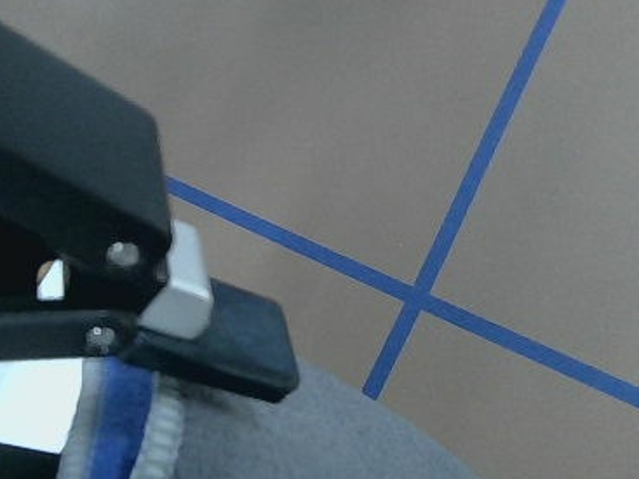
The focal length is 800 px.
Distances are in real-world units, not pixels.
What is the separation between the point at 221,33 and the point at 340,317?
21.1cm

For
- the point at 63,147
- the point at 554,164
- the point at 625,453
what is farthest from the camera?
the point at 554,164

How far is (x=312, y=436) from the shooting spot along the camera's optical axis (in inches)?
7.33

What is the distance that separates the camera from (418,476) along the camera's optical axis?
203 millimetres

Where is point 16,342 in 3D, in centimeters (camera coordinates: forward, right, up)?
(13.8, -5.4, -1.8)

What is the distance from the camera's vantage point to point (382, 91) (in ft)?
1.679

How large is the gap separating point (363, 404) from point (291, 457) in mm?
35

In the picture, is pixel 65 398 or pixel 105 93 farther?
pixel 65 398

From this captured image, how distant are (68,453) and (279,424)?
47mm

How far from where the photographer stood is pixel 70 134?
128mm

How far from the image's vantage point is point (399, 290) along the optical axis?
47.7 cm

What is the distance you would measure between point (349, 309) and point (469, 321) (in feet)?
0.224

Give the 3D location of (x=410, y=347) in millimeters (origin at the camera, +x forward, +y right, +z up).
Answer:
(467, 51, -62)

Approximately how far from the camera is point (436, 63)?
510 millimetres

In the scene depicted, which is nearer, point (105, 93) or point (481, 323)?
point (105, 93)

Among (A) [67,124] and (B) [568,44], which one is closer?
(A) [67,124]

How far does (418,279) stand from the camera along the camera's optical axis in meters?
0.477

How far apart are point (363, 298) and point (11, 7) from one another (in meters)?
0.341

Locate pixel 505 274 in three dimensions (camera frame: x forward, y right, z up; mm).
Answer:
(470, 105, -20)

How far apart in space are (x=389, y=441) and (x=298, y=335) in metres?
0.277

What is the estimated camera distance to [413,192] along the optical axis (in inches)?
19.34

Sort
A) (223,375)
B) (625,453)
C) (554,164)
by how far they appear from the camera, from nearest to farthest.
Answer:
1. (223,375)
2. (625,453)
3. (554,164)

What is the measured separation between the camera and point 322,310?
481 millimetres
